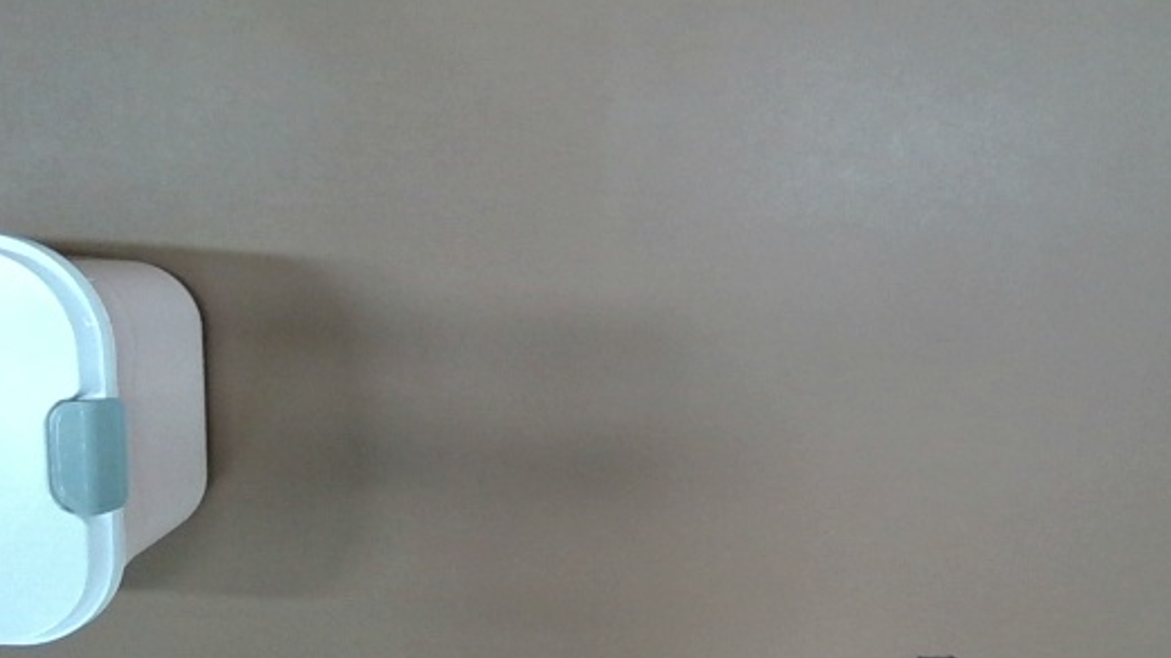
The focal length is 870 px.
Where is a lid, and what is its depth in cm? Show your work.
Position in the image: (61, 441)
Edges: (60, 259), (60, 636)
Apparent size = 636 − 259 = 377 px
Actual size ≈ 21.9 cm
Depth = focal length × actual size ÷ apparent size = 870 × 21.9 ÷ 377 = 50.5 cm
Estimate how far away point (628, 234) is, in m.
0.605
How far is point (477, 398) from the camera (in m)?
0.626
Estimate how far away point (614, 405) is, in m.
0.626
